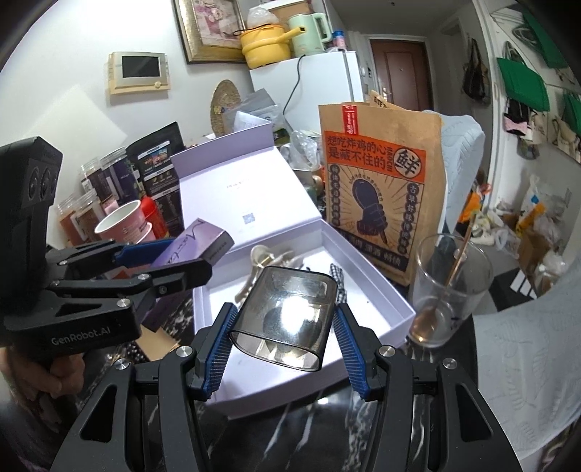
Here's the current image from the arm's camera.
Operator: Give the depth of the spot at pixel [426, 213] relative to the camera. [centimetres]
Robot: Close to 21.1 centimetres.
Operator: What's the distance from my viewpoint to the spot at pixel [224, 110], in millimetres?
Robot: It's roughly 634 millimetres from the lens.
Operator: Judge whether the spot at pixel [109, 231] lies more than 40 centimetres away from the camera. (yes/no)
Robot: no
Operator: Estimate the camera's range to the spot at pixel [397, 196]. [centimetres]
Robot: Roughly 23.3 centimetres.
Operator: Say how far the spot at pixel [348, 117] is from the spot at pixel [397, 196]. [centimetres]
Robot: Around 11.0 centimetres, point to point.
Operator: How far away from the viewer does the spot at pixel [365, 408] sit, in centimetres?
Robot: Somewhere near 17.4 centimetres.
